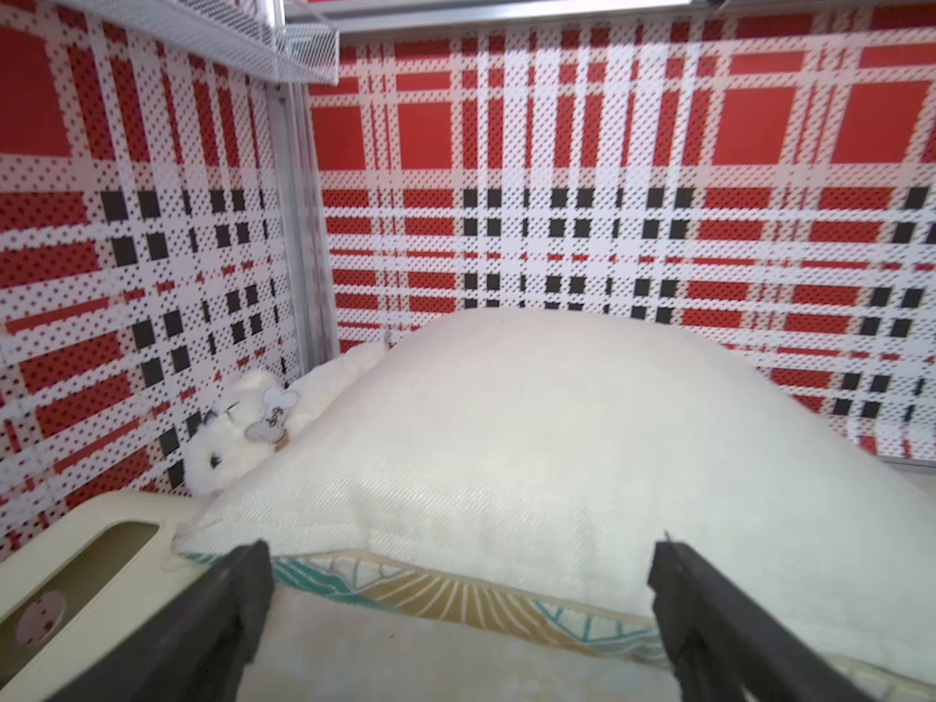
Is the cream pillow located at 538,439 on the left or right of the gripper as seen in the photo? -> right
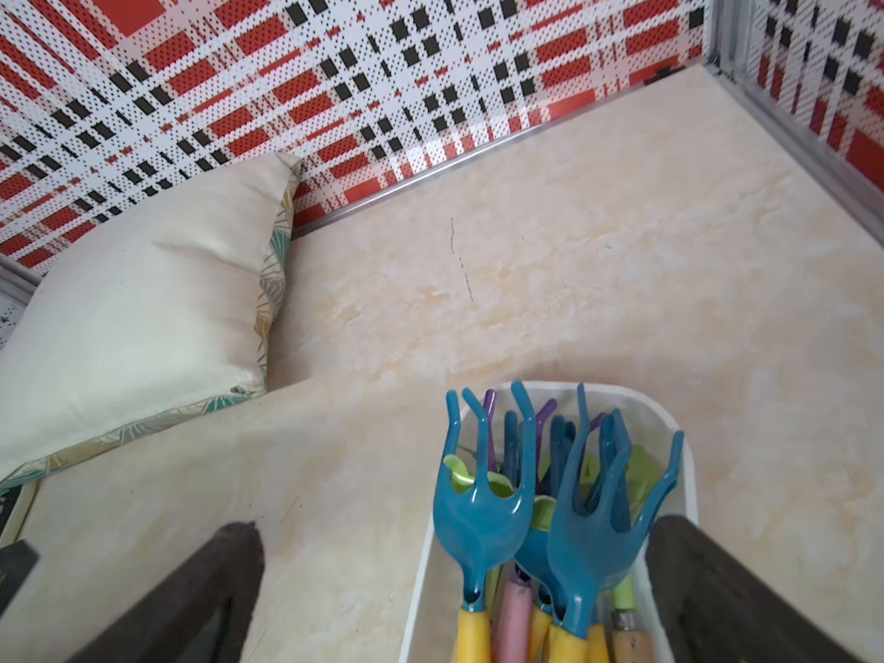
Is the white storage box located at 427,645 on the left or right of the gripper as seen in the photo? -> left
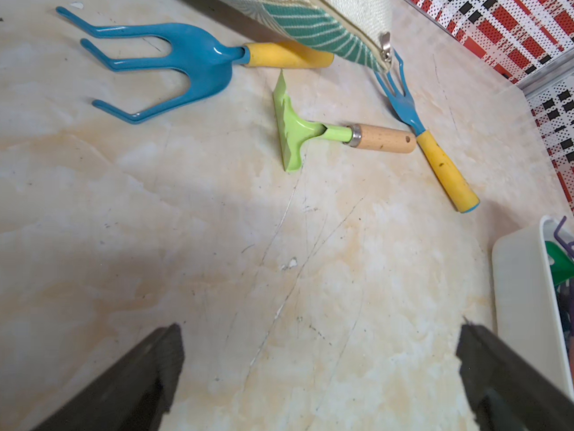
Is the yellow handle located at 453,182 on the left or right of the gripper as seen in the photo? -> right
